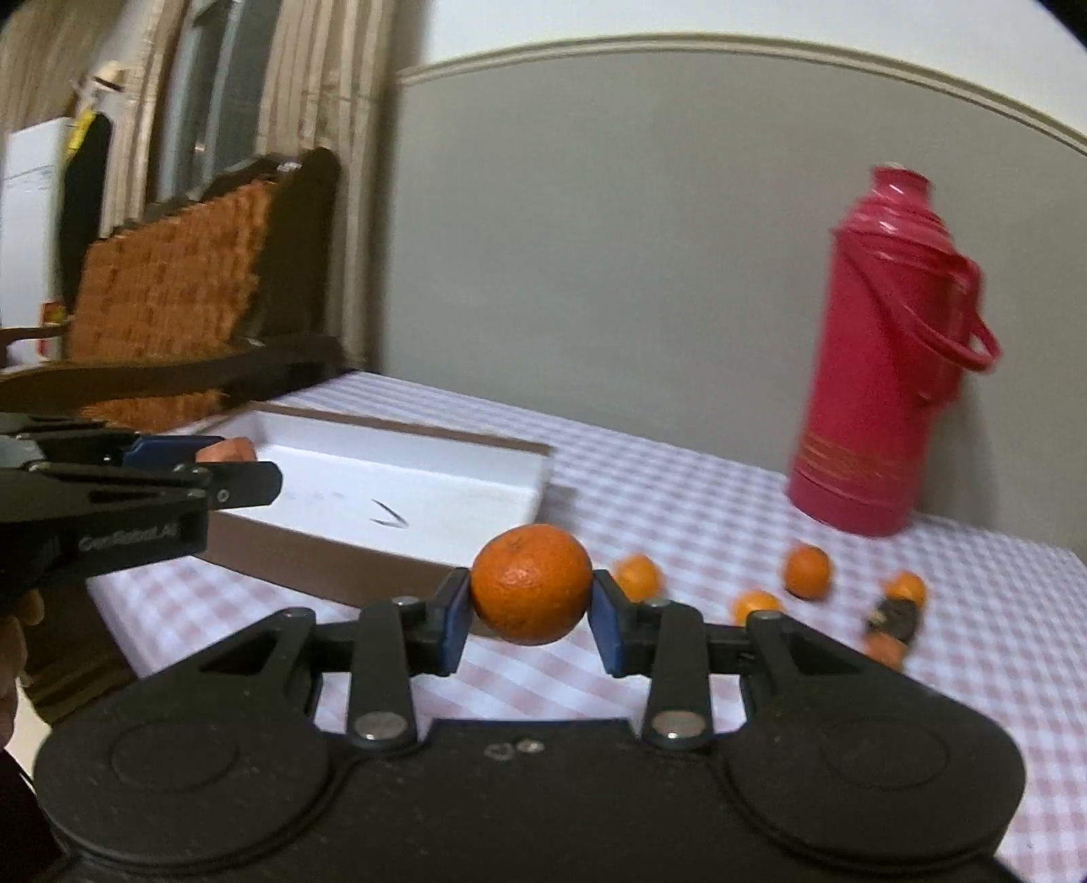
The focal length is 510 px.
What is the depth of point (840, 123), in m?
0.43
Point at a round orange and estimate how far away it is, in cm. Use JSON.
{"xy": [532, 583], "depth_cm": 12.5}
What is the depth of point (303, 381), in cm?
78.9
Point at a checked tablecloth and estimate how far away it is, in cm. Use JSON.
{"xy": [680, 503], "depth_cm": 46.7}
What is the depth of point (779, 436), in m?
0.58
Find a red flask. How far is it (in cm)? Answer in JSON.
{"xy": [884, 367], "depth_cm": 37.3}
